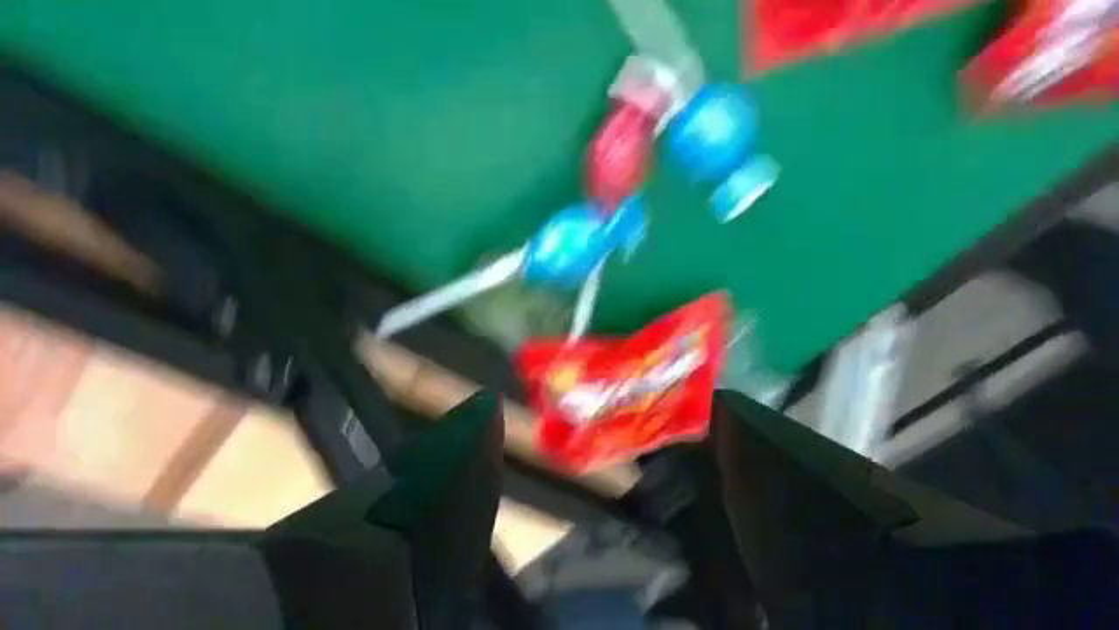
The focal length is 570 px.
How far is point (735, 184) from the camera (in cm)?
18.7
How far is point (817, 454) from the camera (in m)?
0.077
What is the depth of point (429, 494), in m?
0.065
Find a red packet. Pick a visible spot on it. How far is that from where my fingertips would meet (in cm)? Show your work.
Where the fingertips would meet: at (615, 419), depth ~ 11.0 cm
Red packet: at (619, 391), depth ~ 21.4 cm
Ahead = object depth - fingertip depth = 21.4 - 11.0 = 10.4 cm
Right of the fingertips ~ 1.1 cm
Down from the fingertips ~ 0.8 cm
Total distance = sqrt(ahead**2 + right**2 + down**2) = sqrt(10.4**2 + 1.1**2 + 0.8**2) = 10.5 cm
